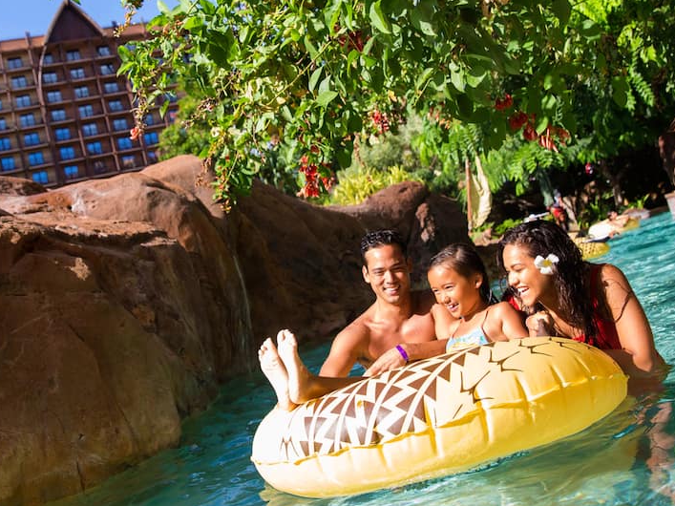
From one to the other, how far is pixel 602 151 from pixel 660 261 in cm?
593

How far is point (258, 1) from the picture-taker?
4.45m

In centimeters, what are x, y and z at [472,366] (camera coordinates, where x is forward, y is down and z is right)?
(394, 49, 58)

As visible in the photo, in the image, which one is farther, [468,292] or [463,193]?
[463,193]

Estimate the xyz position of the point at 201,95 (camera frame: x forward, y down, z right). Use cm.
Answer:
(664, -119, -102)

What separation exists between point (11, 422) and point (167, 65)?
249 centimetres

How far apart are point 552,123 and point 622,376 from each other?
217 cm

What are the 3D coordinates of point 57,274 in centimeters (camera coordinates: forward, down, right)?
(608, 15, -197)

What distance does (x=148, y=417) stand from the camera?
6.00 meters

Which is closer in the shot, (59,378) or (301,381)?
(301,381)

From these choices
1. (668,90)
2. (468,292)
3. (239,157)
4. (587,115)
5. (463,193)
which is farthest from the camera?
(463,193)

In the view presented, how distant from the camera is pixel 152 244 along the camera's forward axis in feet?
25.9

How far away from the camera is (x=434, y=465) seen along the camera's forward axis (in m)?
3.84

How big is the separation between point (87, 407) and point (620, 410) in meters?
3.15

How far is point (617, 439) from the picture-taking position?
13.8 ft

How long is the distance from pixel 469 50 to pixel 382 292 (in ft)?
7.12

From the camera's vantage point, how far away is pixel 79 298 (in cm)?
609

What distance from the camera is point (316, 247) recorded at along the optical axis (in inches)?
501

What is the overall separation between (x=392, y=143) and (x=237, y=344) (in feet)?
76.3

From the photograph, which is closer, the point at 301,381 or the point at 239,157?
the point at 301,381

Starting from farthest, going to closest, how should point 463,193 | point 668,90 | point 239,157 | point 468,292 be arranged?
1. point 463,193
2. point 668,90
3. point 239,157
4. point 468,292

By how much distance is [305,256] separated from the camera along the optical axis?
12411mm

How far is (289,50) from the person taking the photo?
5223 mm
